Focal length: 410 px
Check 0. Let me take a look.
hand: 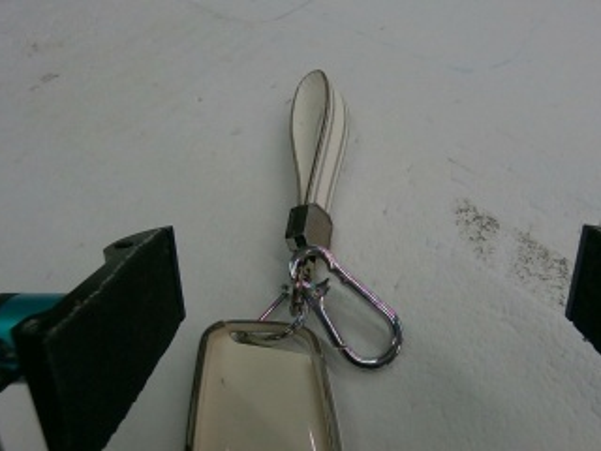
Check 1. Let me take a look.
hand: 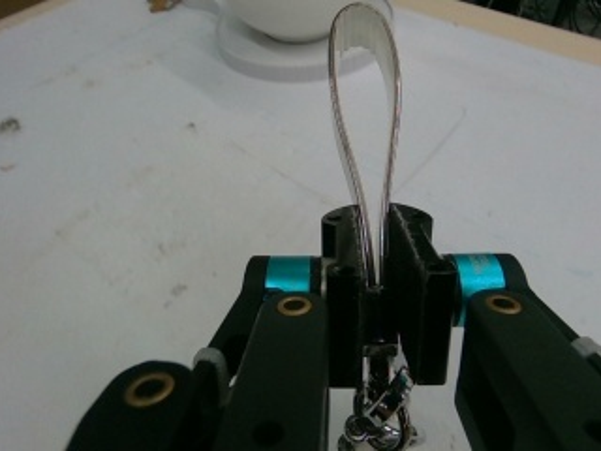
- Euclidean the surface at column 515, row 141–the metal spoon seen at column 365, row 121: 0.11 m
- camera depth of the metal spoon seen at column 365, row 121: 0.30 m
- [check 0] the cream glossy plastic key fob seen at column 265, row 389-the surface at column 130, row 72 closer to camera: The cream glossy plastic key fob seen at column 265, row 389
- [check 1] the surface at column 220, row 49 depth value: 0.38 m
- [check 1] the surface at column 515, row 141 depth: 0.27 m
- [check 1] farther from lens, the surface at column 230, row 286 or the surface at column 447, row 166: The surface at column 447, row 166
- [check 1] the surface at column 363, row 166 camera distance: 0.27 m
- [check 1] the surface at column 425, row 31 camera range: 0.37 m
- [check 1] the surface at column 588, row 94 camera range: 0.29 m
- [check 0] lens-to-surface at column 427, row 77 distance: 0.21 m
